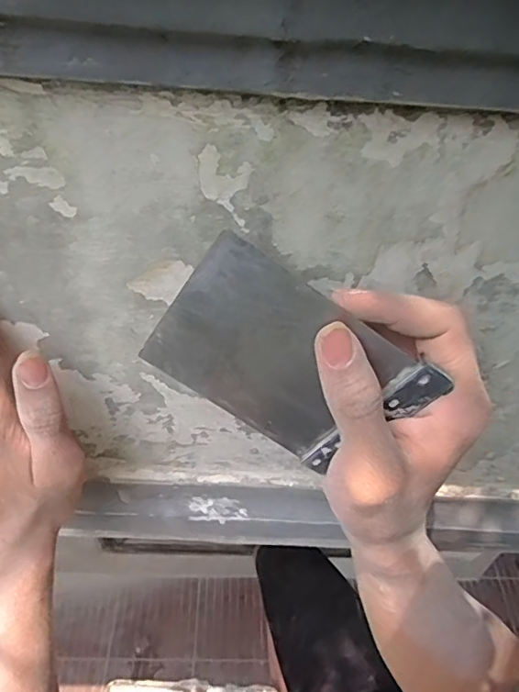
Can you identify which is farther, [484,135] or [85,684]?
[85,684]

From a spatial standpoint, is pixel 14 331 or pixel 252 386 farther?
pixel 14 331

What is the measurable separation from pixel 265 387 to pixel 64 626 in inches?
110.11

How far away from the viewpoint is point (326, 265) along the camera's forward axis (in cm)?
23.3

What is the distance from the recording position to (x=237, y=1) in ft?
0.485

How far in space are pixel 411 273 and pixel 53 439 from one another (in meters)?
0.184

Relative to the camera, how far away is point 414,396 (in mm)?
212

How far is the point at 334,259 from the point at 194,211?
0.207 feet

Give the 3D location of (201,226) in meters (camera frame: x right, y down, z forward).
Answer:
(-0.024, -0.049, 0.218)

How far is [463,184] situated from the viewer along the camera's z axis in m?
0.203

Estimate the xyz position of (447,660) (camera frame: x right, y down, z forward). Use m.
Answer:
(0.105, 0.176, 0.298)

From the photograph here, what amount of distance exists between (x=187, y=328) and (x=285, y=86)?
0.320ft

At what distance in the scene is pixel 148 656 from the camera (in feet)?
8.029

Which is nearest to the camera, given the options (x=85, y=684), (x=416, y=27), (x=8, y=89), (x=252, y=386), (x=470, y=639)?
(x=416, y=27)

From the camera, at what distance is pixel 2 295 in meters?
0.246

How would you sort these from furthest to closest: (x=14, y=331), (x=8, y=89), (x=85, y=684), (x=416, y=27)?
1. (x=85, y=684)
2. (x=14, y=331)
3. (x=8, y=89)
4. (x=416, y=27)

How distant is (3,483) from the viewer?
0.258 meters

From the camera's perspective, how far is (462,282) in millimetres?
240

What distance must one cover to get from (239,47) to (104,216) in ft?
0.283

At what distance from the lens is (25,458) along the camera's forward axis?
0.842 ft

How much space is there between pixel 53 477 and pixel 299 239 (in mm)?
164

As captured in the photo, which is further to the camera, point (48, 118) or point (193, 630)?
point (193, 630)

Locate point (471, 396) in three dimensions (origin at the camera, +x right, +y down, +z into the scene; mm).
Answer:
(82, 20, 206)
